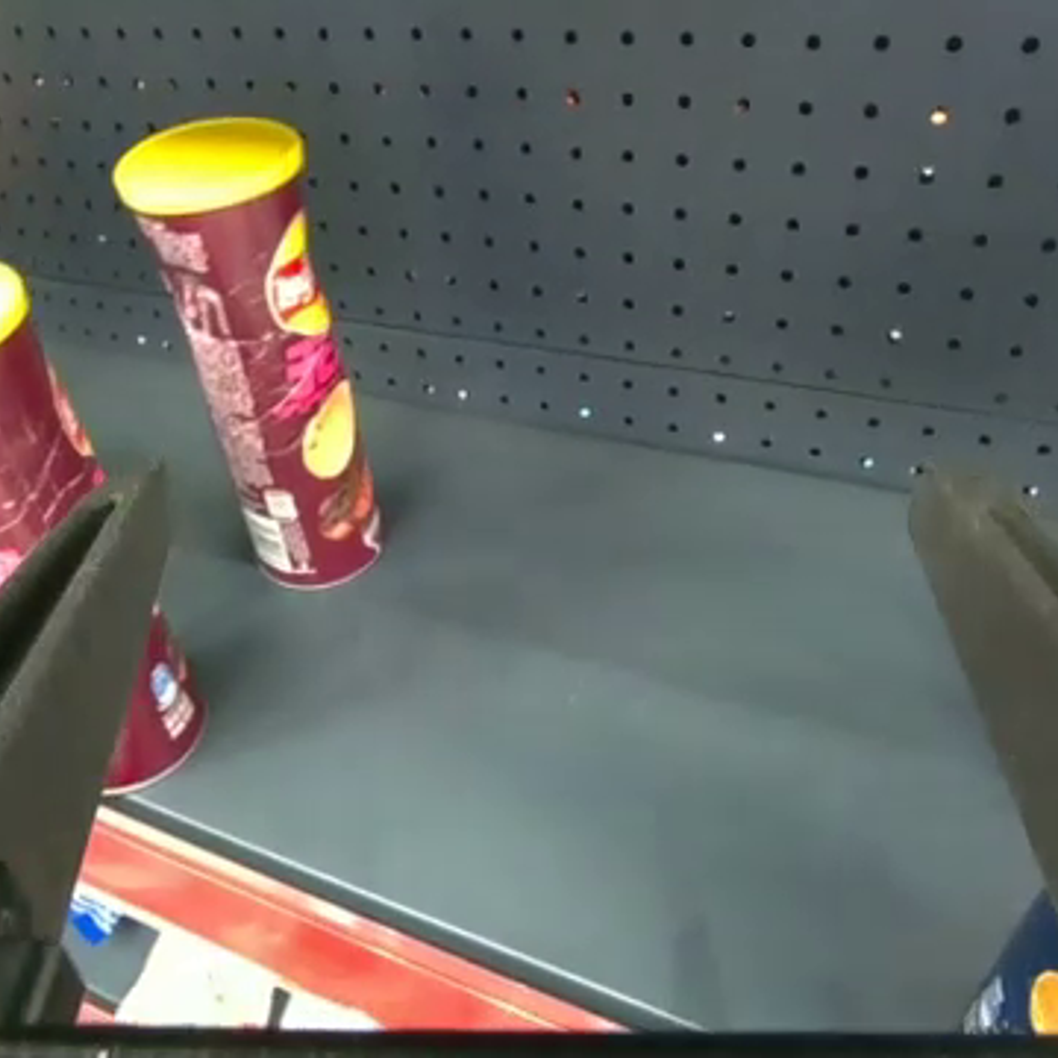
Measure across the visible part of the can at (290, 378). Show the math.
Actual size ≈ 20.8 cm
Endpoints: (194, 125), (362, 567)
Apparent size = √((362 - 194)² + (567 - 125)²) = 473 px
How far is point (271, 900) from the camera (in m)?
0.354
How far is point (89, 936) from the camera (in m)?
0.781
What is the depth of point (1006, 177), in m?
0.373
